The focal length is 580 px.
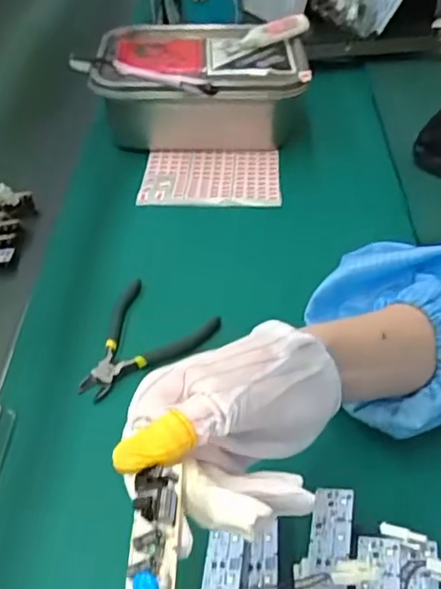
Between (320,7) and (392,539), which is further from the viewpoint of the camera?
(320,7)

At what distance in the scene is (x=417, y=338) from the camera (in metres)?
0.370

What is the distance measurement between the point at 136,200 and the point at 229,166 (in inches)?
4.54

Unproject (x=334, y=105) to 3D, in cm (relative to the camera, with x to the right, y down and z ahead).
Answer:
(14.2, -23.6, 73.0)

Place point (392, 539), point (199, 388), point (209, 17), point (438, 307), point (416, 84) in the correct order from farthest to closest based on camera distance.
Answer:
point (209, 17)
point (416, 84)
point (438, 307)
point (392, 539)
point (199, 388)

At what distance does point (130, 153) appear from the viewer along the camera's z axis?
2.181ft

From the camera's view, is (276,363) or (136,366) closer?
(276,363)

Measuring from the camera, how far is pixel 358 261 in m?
0.436

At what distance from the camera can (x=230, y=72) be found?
0.645 meters

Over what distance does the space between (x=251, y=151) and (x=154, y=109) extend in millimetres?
122

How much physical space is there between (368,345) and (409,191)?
0.394 m

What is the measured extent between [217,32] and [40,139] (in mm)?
307

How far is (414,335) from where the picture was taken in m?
0.370

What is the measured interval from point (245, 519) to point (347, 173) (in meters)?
0.531

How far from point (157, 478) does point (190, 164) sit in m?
0.480

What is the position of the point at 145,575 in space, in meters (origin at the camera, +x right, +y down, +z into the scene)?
(-0.028, 0.105, 0.213)

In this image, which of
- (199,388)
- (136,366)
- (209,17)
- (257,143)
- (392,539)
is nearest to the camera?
(199,388)

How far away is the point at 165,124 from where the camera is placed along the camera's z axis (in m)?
0.652

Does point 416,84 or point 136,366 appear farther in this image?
point 416,84

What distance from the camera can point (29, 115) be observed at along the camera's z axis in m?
0.824

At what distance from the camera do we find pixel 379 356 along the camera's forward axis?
35.1 centimetres

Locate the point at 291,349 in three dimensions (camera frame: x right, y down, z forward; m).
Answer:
(0.035, 0.028, 0.288)

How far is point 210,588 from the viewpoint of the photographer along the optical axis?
33.3 cm
